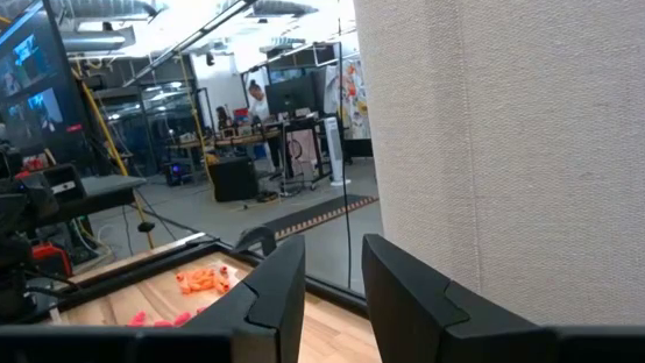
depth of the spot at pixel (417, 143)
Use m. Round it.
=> It's about 0.16 m away.
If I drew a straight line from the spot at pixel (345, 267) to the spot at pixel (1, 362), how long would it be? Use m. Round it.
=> Roughly 2.63 m in a straight line.
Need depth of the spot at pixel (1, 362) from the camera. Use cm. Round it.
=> Close to 3 cm.
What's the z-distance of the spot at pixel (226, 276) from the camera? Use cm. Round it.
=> 66 cm, roughly.
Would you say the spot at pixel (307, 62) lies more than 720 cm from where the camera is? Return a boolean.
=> False
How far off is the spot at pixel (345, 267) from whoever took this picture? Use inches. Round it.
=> The camera is 102 in from the spot at pixel (345, 267).
